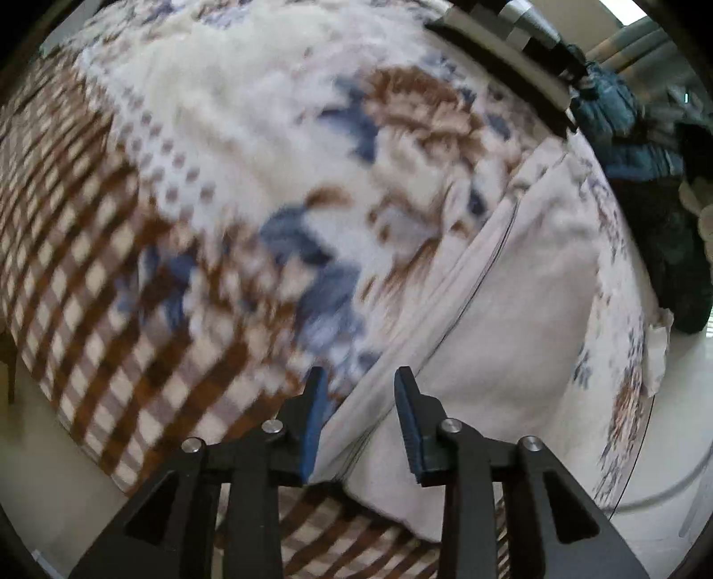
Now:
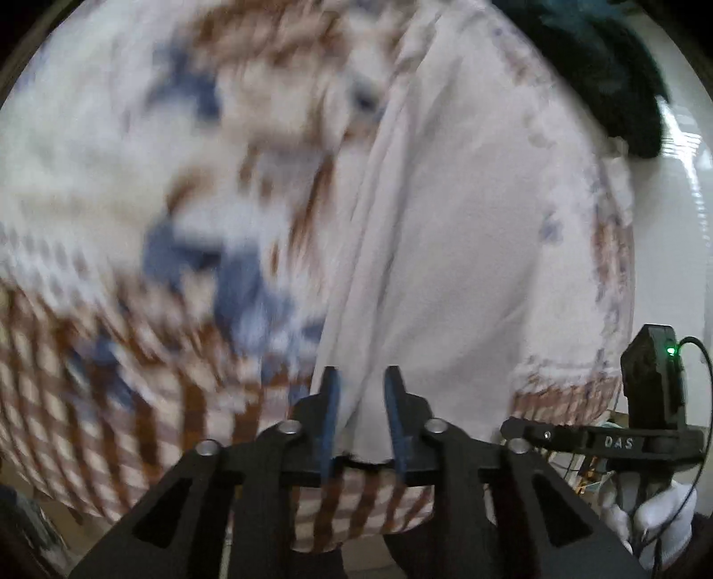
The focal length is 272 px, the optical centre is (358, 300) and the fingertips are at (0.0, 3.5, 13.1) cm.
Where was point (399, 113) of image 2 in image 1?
[498, 224]
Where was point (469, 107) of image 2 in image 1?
[551, 239]
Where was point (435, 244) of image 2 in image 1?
[488, 336]
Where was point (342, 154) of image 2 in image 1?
[448, 237]
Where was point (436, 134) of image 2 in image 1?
[518, 250]
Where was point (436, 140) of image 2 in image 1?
[517, 255]
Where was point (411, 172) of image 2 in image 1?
[490, 270]
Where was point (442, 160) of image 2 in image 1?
[518, 273]
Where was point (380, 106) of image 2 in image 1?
[486, 214]
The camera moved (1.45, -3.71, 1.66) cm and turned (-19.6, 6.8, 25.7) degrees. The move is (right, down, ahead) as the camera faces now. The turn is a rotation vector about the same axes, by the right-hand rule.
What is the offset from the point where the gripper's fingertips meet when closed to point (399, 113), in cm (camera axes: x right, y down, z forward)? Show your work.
Same point in image 1: (498, 224)
Lens distortion: too large to triangulate
Estimated depth: about 15.8 cm
Right of the camera: about 2.9 cm
Down from the camera: about -13.2 cm
From the fingertips = (right, down, depth) - fingertips = (2.9, -13.2, 15.8) - (0.0, 3.5, 13.1) = (2.9, -16.7, 2.7) cm
Between the fingers? no
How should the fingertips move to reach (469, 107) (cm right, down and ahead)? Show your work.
Same point in image 1: (551, 239)
Lens distortion: too large to triangulate
Estimated depth: about 17.1 cm
Right of the camera: about 9.3 cm
Down from the camera: about -16.1 cm
From the fingertips = (right, down, depth) - fingertips = (9.3, -16.1, 17.1) - (0.0, 3.5, 13.1) = (9.3, -19.6, 4.0) cm
Between the fingers? no
